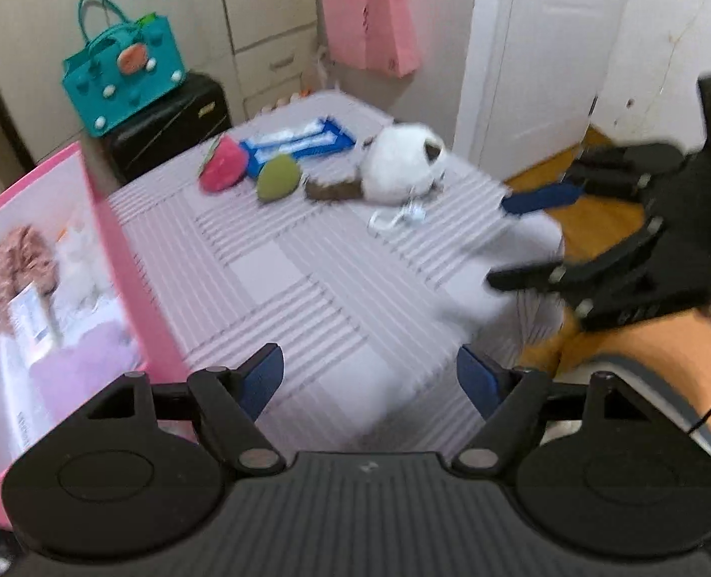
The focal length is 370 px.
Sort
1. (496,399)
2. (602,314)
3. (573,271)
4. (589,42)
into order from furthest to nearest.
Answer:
1. (589,42)
2. (573,271)
3. (602,314)
4. (496,399)

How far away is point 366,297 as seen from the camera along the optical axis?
307 mm

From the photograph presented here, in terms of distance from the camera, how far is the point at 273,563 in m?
0.038

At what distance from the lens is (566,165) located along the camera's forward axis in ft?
4.618

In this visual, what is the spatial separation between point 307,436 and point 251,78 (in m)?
1.221

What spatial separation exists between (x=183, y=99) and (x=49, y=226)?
64.0 centimetres

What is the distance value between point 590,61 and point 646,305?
1.493 m

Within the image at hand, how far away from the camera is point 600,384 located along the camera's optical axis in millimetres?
82

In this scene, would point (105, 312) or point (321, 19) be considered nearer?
point (105, 312)

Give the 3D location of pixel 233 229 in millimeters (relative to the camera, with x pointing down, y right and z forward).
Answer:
(-57, -120, 353)

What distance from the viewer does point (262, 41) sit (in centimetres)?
101.7

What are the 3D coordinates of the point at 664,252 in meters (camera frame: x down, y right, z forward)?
(-0.015, 0.150, 0.136)

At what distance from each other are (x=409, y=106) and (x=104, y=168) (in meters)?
0.961

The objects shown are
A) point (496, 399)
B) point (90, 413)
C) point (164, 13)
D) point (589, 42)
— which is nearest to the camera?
point (90, 413)

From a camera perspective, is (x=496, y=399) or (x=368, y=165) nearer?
(x=496, y=399)

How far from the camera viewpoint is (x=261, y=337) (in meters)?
0.287

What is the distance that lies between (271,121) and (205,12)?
29.59 inches

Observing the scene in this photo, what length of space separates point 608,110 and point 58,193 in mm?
1925

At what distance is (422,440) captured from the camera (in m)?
0.241

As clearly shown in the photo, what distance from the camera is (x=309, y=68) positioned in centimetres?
118.8

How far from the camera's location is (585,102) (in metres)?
1.249

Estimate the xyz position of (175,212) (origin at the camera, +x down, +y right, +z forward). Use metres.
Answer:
(-0.080, -0.196, 0.369)

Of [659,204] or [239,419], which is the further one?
[659,204]
